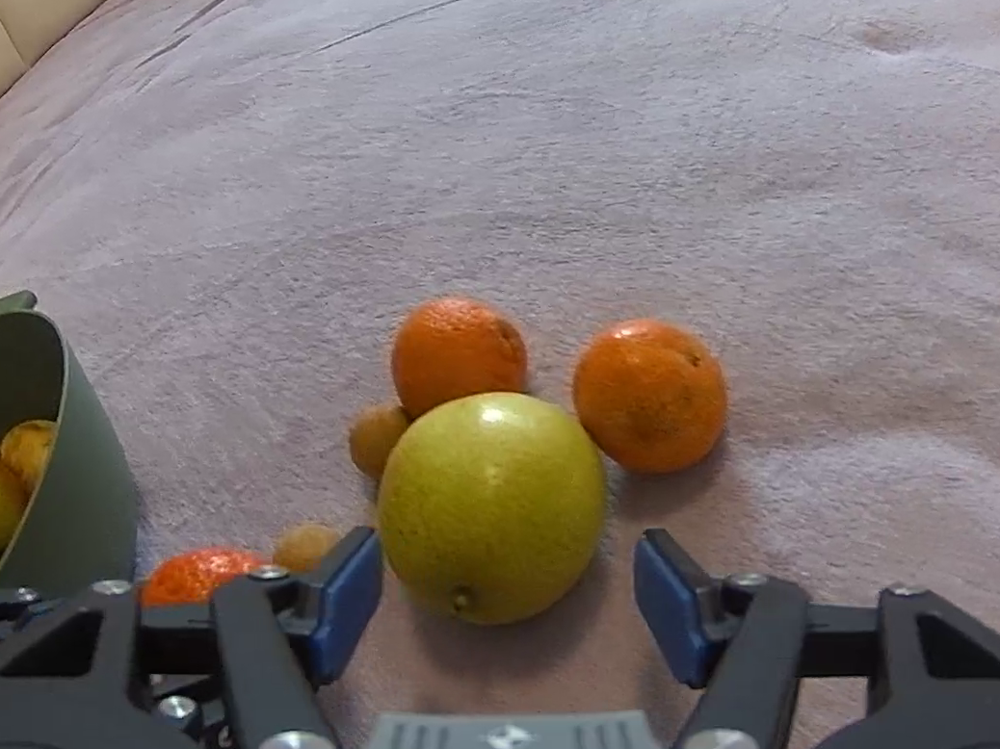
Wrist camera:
Identify the tangerine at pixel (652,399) and give its position relative to the camera as x, y, z in inches, using the axes x right, y down, z forward. (1.5, 0.3, 7.8)
